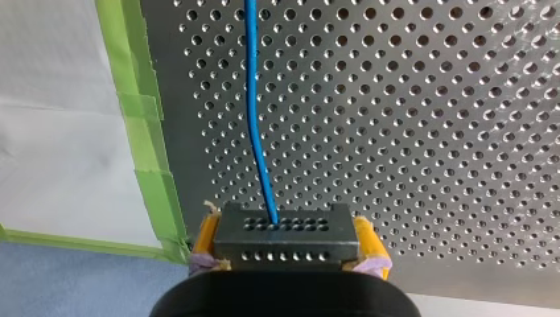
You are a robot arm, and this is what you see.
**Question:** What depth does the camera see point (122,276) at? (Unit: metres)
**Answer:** 0.640 metres

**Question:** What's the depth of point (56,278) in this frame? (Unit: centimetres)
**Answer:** 63.7 centimetres

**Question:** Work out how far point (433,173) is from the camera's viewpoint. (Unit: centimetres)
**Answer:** 36.6 centimetres

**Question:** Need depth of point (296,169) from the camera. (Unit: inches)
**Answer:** 15.5 inches

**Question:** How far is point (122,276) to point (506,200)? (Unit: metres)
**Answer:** 0.555 metres

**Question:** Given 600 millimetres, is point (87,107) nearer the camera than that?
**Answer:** Yep

